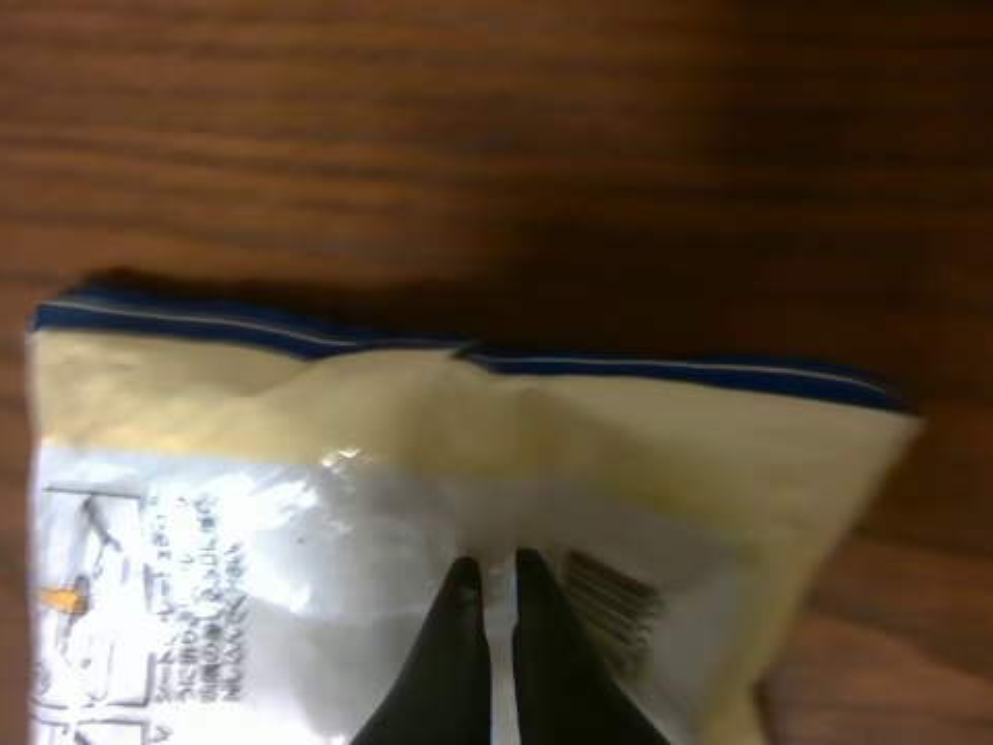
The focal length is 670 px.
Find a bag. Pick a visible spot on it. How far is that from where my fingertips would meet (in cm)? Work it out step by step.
Where the fingertips would meet: pixel (480, 616), depth ≈ 9.5 cm
Bag: pixel (288, 456), depth ≈ 10.4 cm
Forward = object depth − fingertip depth = 10.4 − 9.5 = 0.9 cm
Right of the fingertips ≈ -3.0 cm
Down from the fingertips ≈ -2.1 cm
Distance = √(forward² + right² + down²) = √(0.9² + (-3.0)² + (-2.1)²) = 3.8 cm
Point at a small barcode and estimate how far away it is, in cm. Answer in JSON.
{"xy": [615, 601], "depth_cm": 10.9}
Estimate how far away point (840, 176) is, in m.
0.11
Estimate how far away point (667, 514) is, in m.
0.11
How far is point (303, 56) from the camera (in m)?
0.12
